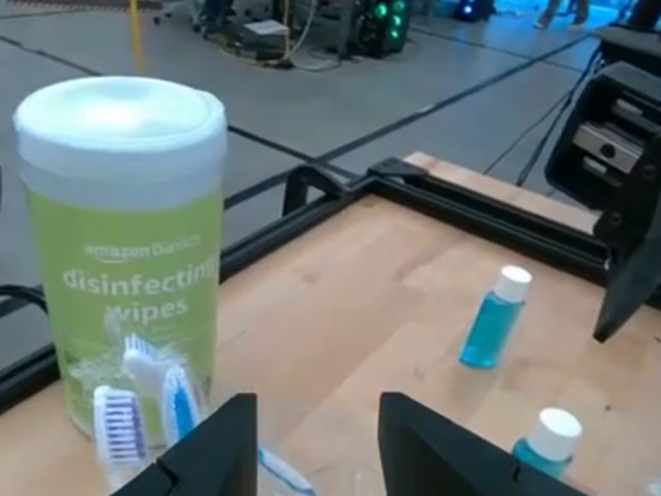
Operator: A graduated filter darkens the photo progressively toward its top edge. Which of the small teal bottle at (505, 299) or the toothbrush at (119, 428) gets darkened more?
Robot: the small teal bottle
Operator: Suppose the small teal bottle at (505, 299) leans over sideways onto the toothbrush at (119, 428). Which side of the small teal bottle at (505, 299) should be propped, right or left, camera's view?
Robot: left
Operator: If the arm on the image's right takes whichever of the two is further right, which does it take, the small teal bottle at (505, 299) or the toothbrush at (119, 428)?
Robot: the small teal bottle
